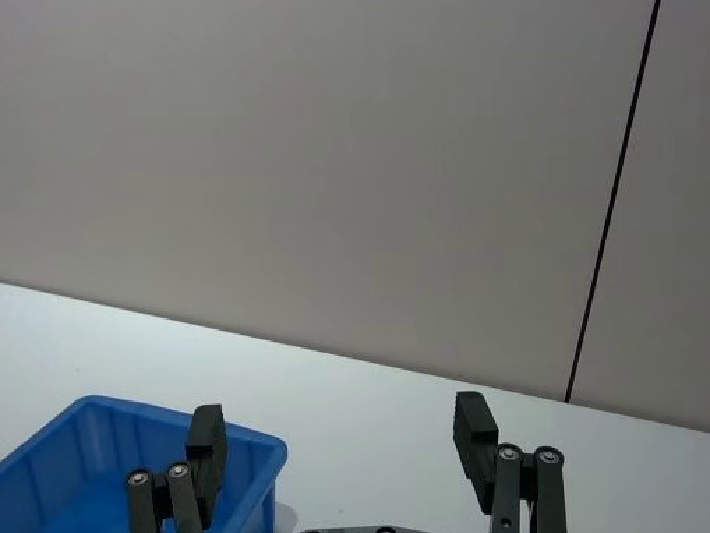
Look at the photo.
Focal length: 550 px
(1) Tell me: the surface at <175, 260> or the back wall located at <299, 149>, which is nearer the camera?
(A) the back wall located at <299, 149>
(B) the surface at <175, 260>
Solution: (A) the back wall located at <299, 149>
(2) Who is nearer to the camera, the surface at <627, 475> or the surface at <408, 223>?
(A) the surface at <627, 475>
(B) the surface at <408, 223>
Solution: (A) the surface at <627, 475>
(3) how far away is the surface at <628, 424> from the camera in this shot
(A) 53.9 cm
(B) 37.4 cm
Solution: (A) 53.9 cm
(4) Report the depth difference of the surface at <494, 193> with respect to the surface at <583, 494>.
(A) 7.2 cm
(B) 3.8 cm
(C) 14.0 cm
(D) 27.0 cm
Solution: (A) 7.2 cm
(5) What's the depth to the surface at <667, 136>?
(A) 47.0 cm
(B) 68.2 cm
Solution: (A) 47.0 cm
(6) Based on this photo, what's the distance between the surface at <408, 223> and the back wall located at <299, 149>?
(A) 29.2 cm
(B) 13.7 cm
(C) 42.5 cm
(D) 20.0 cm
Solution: (B) 13.7 cm
